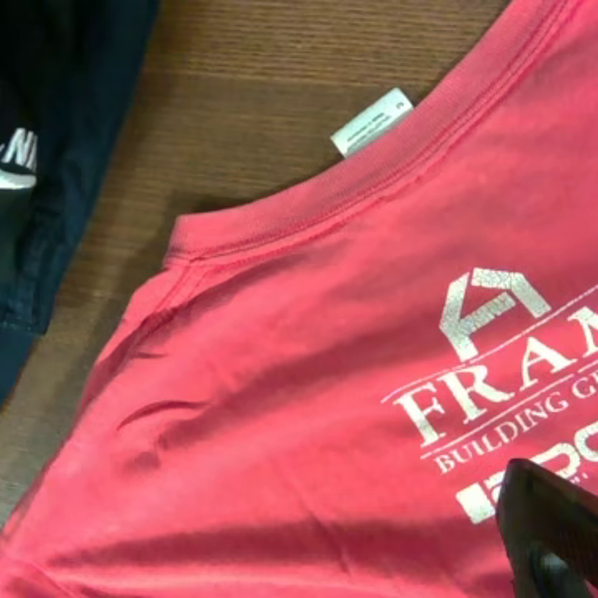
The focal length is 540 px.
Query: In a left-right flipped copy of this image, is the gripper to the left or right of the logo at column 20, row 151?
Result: left
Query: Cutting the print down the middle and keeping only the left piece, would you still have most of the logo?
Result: yes
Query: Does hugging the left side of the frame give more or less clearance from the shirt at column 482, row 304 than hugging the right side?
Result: more
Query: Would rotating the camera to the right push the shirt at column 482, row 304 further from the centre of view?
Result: no
